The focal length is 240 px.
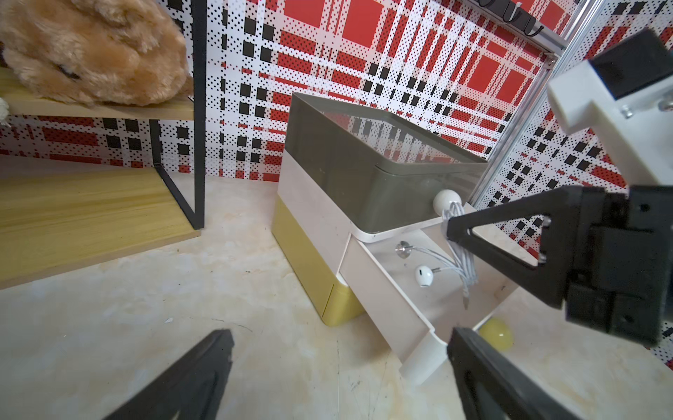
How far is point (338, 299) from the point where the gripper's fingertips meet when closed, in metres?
0.183

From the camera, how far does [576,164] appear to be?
611 mm

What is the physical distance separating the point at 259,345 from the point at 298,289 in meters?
0.086

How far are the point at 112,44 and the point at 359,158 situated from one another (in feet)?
0.669

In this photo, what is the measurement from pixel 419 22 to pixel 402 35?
0.043 meters

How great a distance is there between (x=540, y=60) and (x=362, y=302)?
0.805 metres

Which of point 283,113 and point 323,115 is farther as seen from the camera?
point 283,113

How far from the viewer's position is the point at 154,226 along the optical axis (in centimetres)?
33.3

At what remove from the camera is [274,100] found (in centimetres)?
49.6

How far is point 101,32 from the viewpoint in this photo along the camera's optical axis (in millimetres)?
170

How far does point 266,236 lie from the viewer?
1.310 ft

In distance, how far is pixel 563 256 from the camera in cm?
13.3

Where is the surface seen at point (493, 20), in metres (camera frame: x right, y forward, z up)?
(0.339, 0.523, 0.390)

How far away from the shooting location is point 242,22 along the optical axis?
0.406 metres

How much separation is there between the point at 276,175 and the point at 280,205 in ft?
0.809

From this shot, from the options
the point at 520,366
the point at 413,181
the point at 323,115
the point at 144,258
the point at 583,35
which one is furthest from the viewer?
the point at 583,35

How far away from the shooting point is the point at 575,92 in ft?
0.463

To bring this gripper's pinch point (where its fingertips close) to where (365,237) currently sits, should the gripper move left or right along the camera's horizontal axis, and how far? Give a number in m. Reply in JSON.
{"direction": "right", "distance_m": 0.024}

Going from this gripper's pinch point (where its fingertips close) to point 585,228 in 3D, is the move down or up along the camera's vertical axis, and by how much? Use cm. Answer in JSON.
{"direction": "up", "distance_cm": 4.0}

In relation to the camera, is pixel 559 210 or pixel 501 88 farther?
pixel 501 88

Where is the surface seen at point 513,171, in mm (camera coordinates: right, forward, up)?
(547, 747, 106)

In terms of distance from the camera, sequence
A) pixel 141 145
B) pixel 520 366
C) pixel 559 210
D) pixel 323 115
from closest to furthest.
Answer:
1. pixel 559 210
2. pixel 323 115
3. pixel 520 366
4. pixel 141 145

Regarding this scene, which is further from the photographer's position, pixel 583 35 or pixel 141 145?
pixel 583 35

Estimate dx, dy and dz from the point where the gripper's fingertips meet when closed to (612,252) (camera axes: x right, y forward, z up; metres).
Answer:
(0.134, 0.021, 0.030)

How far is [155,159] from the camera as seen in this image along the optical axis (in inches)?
17.48

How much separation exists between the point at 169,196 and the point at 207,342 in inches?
15.33

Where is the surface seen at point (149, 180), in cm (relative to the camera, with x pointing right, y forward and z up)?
(-33.0, 40.8, 4.5)
